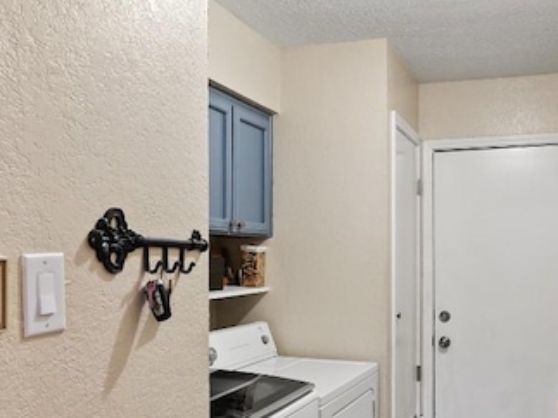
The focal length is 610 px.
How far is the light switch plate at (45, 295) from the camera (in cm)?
94.1
